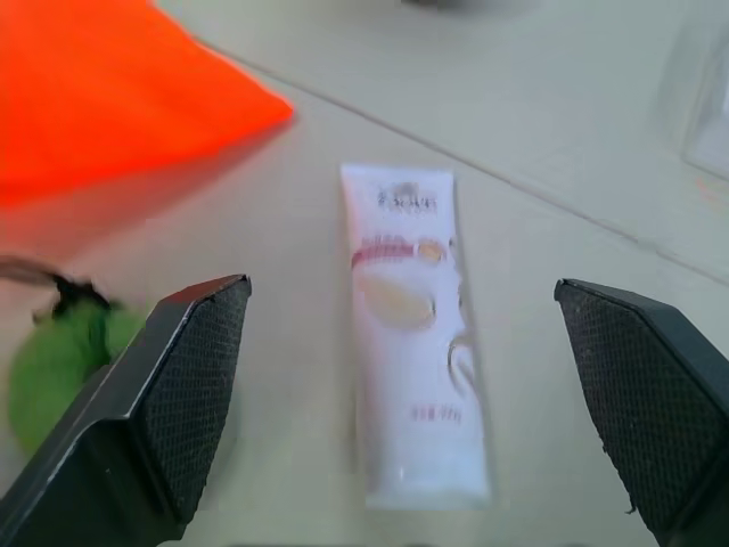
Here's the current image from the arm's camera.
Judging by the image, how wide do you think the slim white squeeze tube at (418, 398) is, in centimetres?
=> 4.4
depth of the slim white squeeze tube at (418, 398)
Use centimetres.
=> 16.4
